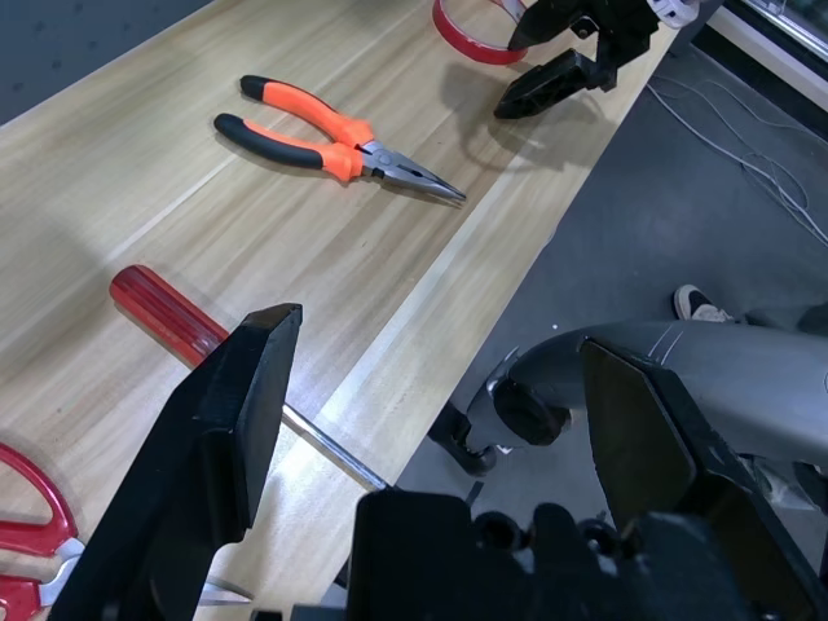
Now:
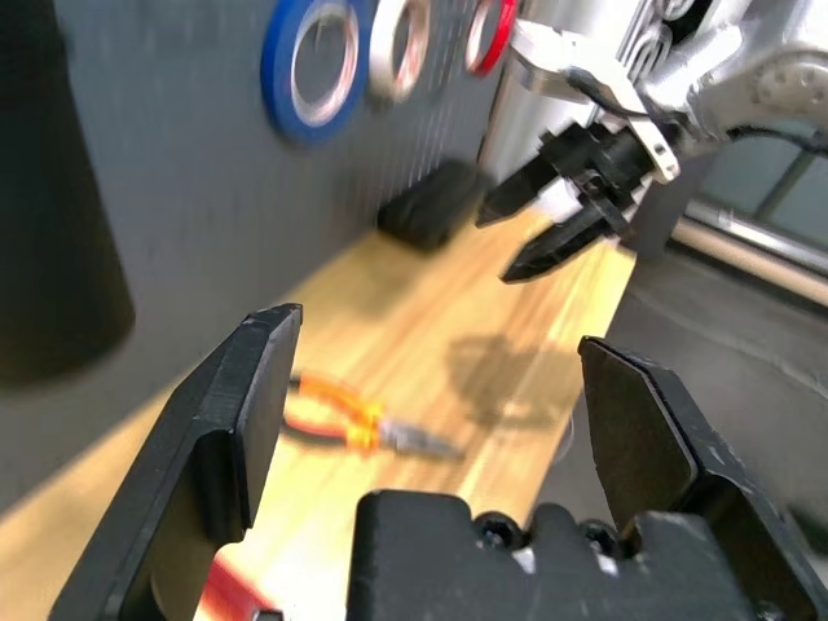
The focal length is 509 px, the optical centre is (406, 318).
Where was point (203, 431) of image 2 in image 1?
on the gripper
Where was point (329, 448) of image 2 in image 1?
[301, 166]
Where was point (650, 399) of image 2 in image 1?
on the gripper
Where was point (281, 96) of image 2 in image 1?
out of view
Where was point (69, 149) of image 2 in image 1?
out of view
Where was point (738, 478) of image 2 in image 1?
on the gripper
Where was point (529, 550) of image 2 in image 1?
on the gripper
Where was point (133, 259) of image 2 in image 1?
out of view
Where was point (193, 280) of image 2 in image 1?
out of view
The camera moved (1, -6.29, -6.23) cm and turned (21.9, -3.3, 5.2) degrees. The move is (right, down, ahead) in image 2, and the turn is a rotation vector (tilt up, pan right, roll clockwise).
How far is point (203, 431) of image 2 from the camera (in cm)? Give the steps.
Same point in image 1: it moves with the camera, so can't triangulate
Estimated depth ~ 7.9 cm
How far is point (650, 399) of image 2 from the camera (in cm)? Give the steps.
Same point in image 1: it moves with the camera, so can't triangulate
Estimated depth ~ 9.5 cm
